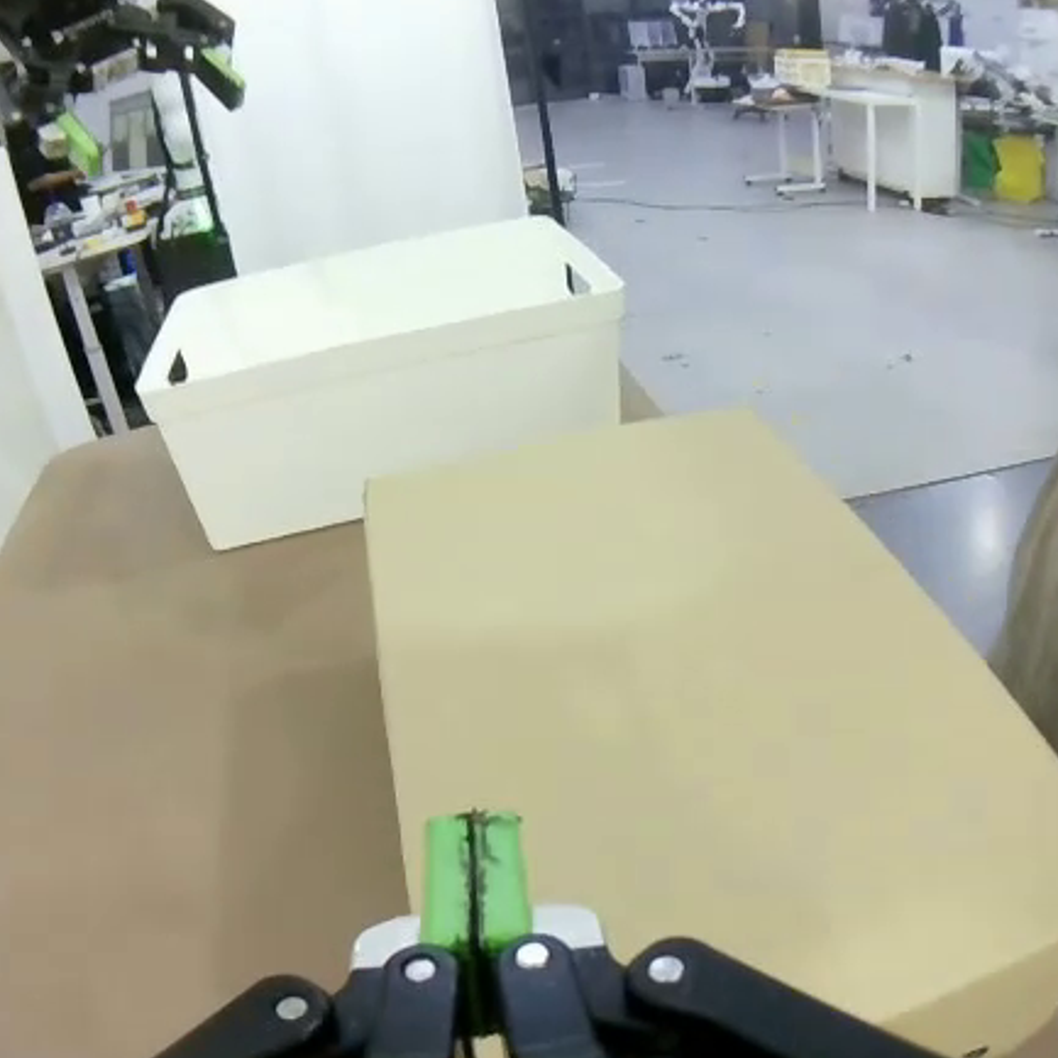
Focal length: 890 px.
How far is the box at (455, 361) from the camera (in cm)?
62.6
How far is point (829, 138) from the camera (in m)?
4.91
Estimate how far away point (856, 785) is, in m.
0.26
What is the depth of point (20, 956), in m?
0.38
